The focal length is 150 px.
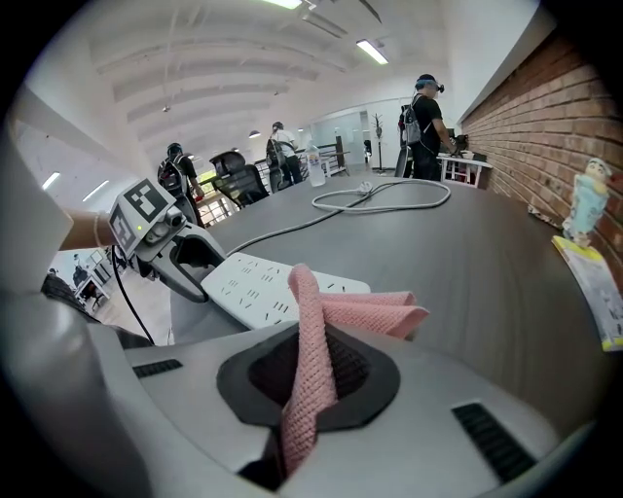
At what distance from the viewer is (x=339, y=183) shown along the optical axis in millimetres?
605

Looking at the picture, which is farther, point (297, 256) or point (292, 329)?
point (297, 256)

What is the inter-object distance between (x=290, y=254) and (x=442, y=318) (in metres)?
0.23

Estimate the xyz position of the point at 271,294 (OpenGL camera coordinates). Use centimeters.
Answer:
(-4.6, -5.1, -15.0)

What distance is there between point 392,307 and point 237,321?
0.17 metres

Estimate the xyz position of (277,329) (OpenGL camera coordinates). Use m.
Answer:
(-0.024, -0.056, -0.089)

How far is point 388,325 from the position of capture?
3.90 inches

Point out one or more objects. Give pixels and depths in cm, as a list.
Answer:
- cloth (366, 314): 10.7 cm

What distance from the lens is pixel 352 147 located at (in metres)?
4.73

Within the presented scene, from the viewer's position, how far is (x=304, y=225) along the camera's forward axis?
32.6cm

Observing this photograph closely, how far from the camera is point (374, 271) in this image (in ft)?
0.60

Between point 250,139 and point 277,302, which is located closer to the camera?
point 277,302

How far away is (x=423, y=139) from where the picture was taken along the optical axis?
3.336 ft

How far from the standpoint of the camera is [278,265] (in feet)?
0.62

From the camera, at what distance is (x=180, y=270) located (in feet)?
0.54

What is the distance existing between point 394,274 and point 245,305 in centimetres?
18.1

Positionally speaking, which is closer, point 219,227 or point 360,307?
point 360,307

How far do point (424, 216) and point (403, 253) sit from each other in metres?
0.14
